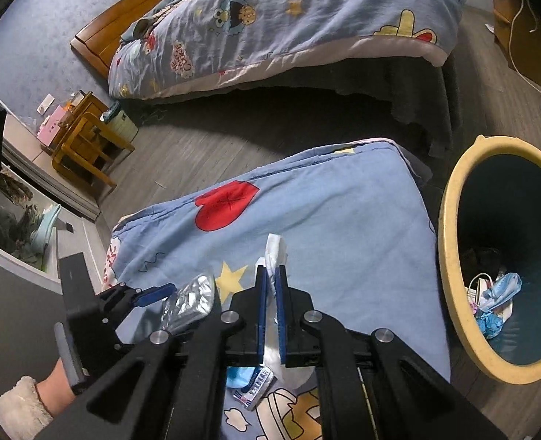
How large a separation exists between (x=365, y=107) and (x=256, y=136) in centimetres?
36.2

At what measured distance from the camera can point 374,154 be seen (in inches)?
9.13

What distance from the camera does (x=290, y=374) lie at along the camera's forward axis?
0.12 metres

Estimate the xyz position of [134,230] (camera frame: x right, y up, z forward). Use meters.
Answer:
(-0.229, -0.018, 0.331)

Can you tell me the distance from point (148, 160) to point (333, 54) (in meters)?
1.01

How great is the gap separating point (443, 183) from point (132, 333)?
65.8 centimetres

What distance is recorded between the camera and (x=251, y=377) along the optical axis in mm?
168

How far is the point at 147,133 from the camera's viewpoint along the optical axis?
3.900 feet

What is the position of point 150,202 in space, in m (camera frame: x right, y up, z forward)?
(-0.470, 0.067, 0.796)

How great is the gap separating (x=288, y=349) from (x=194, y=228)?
9.68 inches

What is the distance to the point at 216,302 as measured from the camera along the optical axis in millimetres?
230

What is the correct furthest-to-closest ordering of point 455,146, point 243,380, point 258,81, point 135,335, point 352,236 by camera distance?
point 258,81
point 455,146
point 135,335
point 352,236
point 243,380

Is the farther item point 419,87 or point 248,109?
point 248,109

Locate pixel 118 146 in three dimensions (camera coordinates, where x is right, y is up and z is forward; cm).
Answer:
(-112.0, 54.2, 132.2)

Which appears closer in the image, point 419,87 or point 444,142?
point 419,87

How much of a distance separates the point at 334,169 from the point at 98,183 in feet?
5.22

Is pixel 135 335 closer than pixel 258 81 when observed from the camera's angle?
Yes

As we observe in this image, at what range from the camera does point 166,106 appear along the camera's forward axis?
124.1 cm

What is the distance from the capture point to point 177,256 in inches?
11.17

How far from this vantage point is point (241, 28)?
1.277 feet

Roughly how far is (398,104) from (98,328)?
1.735 ft

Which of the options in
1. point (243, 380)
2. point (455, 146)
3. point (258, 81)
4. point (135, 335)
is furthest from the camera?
point (258, 81)

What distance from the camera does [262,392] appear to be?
16.4cm
